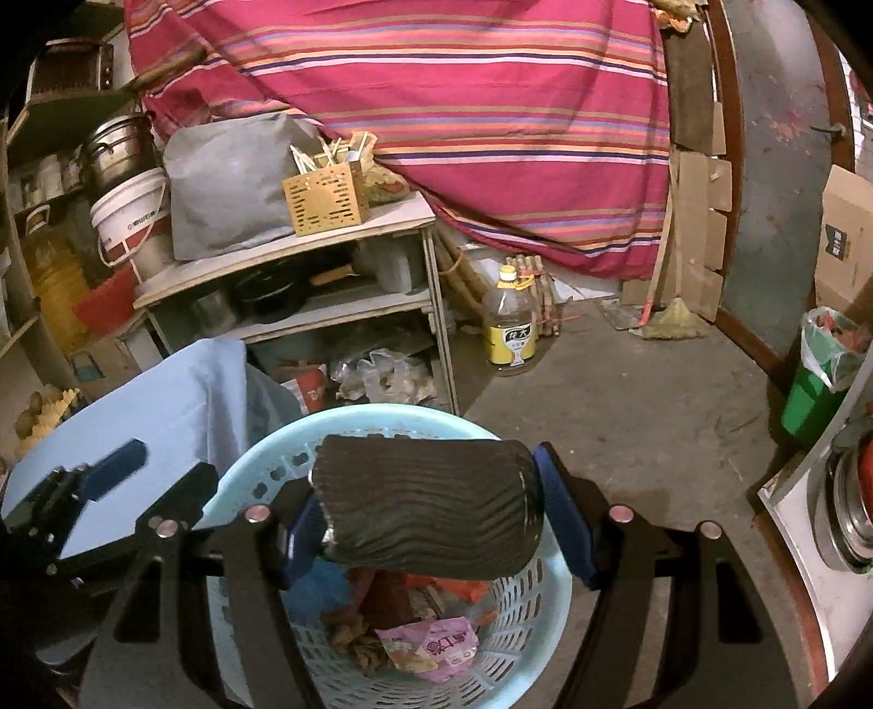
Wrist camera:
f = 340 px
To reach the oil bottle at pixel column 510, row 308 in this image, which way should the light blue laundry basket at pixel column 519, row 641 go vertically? Up.
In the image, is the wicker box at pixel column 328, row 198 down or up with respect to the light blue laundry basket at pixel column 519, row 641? Up.
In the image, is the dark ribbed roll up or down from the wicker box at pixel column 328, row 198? Down.
